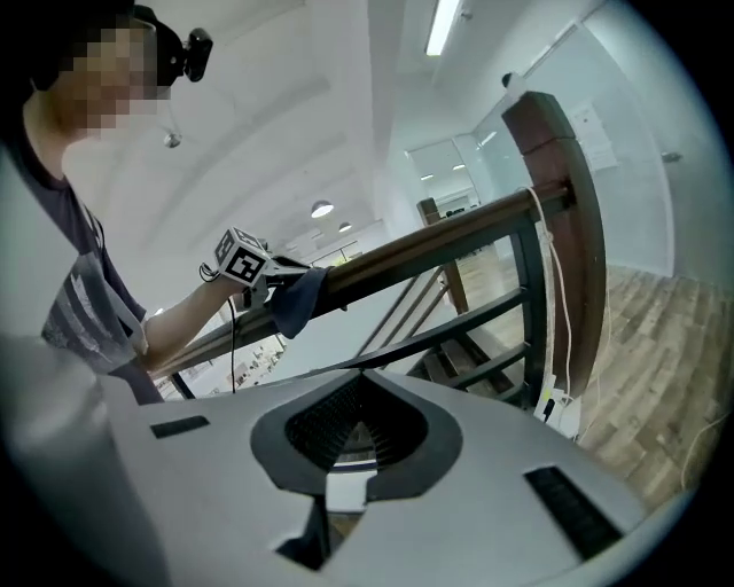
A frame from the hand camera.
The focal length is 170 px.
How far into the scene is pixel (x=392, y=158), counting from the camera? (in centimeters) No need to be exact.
Maybe 235cm.
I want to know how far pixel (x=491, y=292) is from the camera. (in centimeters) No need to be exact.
Roughly 184cm.
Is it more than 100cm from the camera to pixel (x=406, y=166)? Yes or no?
Yes.
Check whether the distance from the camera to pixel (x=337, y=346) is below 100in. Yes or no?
Yes.
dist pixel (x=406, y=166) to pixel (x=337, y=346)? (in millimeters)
It comes to 2822mm.
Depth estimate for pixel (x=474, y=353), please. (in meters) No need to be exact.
1.34m, roughly.
